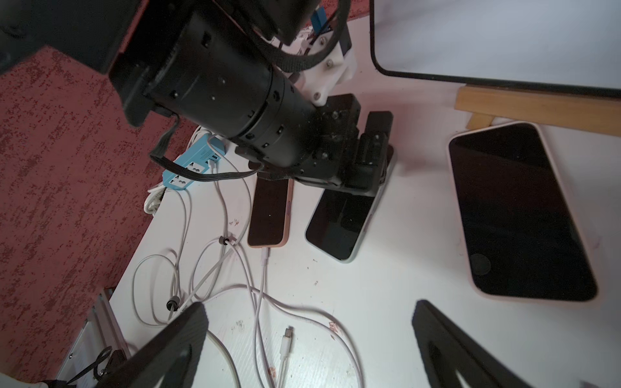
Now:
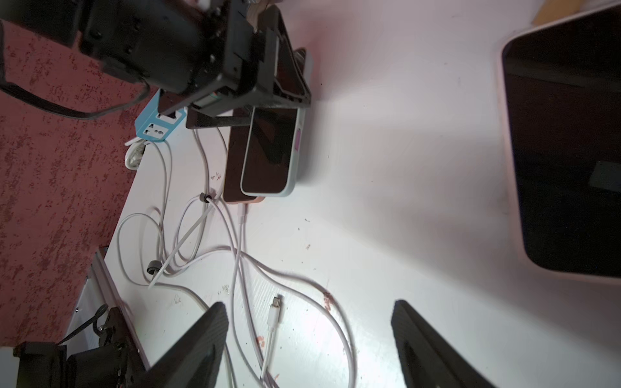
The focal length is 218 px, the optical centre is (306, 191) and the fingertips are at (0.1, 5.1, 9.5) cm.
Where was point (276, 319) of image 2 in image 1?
[287, 348]
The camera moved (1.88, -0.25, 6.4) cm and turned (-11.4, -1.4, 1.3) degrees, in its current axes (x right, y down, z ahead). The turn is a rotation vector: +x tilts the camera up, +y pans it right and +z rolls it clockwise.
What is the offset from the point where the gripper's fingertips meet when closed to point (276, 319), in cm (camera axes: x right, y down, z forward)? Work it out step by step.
Same point in image 1: (287, 348)
Lens distortion: small, but non-square pixels can throw off triangulation
Depth by eye: about 21.9 cm
Right of the camera: about -3.0 cm
Down from the camera: about 12.0 cm
From the fingertips = (right, down, depth) - fingertips = (-3.0, 12.0, 21.9) - (0.1, 5.1, 9.5) = (-3.1, 6.9, 12.4) cm
Is that point where the fingertips would close? no
